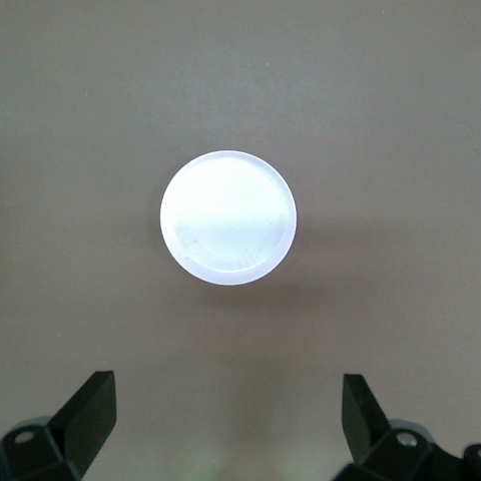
up/down move to align with the pale round plate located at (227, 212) (tool frame)	Up: 5.6 cm
lateral move to align with the pale round plate	Left: 2.7 cm
forward distance from fingertips along the gripper's pointing direction to the pale round plate	38.2 cm
